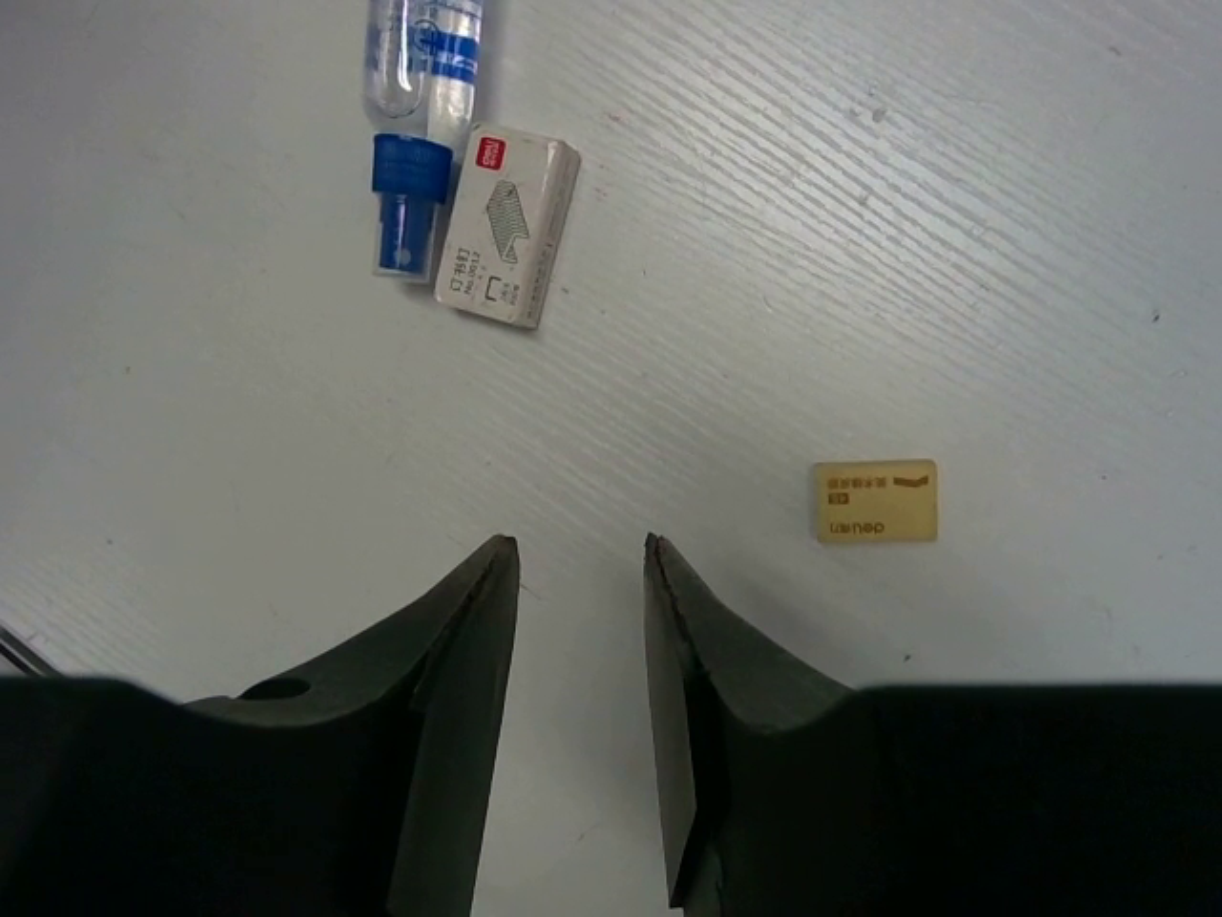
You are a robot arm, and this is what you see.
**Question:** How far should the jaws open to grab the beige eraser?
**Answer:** 0.9 inches.

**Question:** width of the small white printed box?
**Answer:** 1.2 inches.

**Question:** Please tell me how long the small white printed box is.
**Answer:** 2.1 inches.

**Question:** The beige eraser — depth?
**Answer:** 8.3 inches.

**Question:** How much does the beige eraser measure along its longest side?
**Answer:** 1.3 inches.

